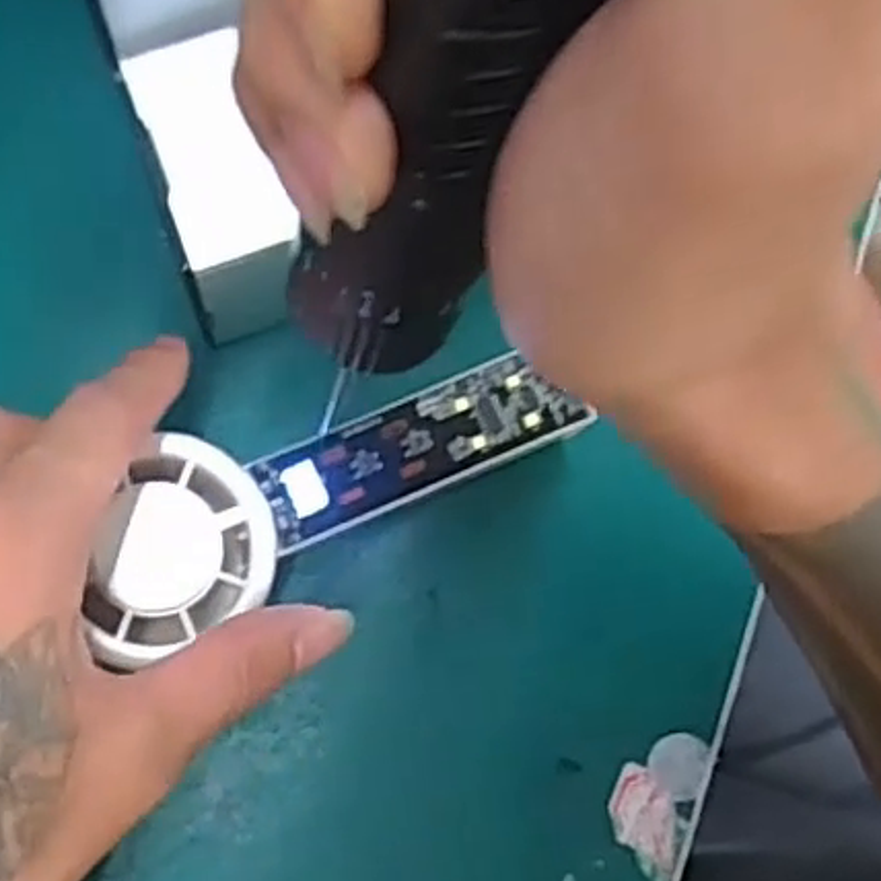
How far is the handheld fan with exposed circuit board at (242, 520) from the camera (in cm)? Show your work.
Edges: (95, 663), (576, 399)
Actual span ≈ 14.2 cm
Span in pixels = √((576 − 95)² + (663 − 399)²) = 549 px
Focal length ≈ 1210 px
Depth = focal length × actual span ÷ span in pixels = 1210 × 14.2 ÷ 549 = 31.3 cm
